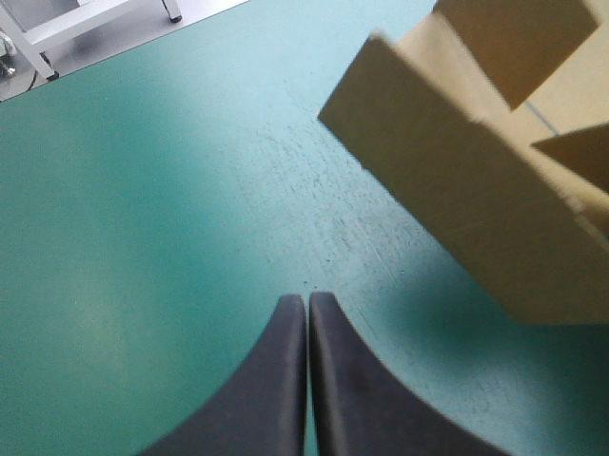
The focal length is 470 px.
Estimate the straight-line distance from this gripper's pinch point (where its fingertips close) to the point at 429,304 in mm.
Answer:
313

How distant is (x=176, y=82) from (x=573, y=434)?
1.785ft

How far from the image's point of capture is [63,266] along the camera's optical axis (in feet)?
1.59

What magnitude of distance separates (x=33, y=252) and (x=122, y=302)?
0.12 m

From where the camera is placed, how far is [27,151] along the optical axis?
574 mm

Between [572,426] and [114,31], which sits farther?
[114,31]

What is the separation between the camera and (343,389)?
0.07m

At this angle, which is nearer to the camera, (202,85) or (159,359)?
(159,359)

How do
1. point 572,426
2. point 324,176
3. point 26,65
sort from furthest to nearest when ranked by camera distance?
point 26,65 > point 324,176 > point 572,426

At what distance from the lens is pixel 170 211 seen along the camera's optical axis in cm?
49.9

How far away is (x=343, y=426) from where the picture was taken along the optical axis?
0.06 m

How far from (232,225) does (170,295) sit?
0.09 metres

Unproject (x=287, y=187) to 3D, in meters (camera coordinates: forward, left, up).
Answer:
(0.493, 0.014, 0.018)

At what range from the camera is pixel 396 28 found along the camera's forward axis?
0.59 m

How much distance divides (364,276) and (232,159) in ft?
0.66

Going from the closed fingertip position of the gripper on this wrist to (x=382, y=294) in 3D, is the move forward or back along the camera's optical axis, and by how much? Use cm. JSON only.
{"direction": "forward", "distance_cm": 29.8}

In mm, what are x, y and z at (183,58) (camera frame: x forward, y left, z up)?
(621, 154, 193)

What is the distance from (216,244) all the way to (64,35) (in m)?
1.49

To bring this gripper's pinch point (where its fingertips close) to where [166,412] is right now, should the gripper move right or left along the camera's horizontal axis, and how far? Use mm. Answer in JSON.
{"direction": "left", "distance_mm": 113}

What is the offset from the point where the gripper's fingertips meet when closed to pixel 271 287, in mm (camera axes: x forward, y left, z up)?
(318, 29, -46)

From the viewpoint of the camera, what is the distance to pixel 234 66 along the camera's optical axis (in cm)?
59.9

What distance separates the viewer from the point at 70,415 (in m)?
0.41

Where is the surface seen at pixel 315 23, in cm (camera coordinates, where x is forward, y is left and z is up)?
(61.9, -1.9, 23.8)

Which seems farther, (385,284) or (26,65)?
(26,65)

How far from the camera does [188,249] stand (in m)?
0.47

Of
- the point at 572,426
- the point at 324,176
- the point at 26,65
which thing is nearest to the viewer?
the point at 572,426

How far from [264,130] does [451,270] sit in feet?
0.84
